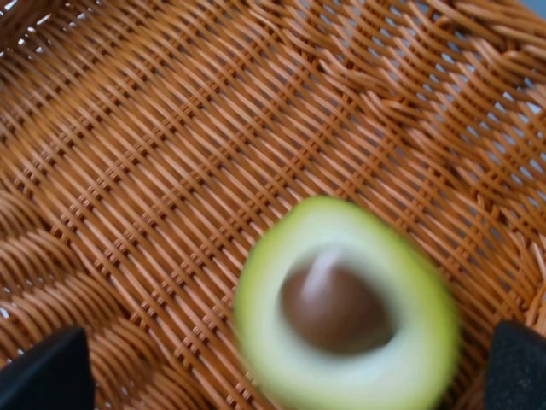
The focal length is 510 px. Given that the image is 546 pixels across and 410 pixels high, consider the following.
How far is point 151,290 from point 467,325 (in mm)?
133

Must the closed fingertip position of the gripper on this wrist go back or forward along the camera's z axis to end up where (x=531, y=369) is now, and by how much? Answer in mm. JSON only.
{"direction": "back", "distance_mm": 21}

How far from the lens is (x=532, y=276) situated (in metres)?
0.216

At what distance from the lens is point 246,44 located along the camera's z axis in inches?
10.20

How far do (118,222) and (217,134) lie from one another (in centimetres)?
6.1

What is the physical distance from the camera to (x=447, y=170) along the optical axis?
0.232 meters

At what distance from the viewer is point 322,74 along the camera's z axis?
251 mm

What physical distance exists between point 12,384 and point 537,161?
7.79 inches

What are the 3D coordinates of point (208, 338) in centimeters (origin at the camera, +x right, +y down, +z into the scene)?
(-2.6, 5.4, 21.5)

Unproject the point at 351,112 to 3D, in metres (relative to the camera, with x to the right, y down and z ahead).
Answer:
(0.038, -0.045, 0.243)

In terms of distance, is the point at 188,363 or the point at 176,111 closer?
the point at 188,363

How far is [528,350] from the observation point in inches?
3.94

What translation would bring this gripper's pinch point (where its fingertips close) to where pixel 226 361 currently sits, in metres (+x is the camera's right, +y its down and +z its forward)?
(-0.023, 0.032, 0.092)

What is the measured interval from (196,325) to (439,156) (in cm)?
13.0

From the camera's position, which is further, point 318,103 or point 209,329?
point 318,103

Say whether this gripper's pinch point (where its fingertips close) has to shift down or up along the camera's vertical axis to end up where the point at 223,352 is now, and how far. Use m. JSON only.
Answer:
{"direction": "down", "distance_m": 0.029}

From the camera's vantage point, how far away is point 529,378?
10.0cm

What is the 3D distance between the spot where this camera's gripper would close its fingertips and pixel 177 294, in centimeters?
11.1

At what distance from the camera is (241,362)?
212 mm

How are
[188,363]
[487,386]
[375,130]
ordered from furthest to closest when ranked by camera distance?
[375,130]
[188,363]
[487,386]

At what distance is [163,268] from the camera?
0.742 ft

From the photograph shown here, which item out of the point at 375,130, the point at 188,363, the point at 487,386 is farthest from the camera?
the point at 375,130

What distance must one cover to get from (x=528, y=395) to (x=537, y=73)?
13.8 centimetres

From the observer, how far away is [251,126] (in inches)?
9.67

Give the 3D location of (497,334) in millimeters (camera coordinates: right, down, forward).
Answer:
(49, 27, 113)

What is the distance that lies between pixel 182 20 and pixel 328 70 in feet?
0.266

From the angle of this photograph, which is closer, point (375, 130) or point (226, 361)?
point (226, 361)
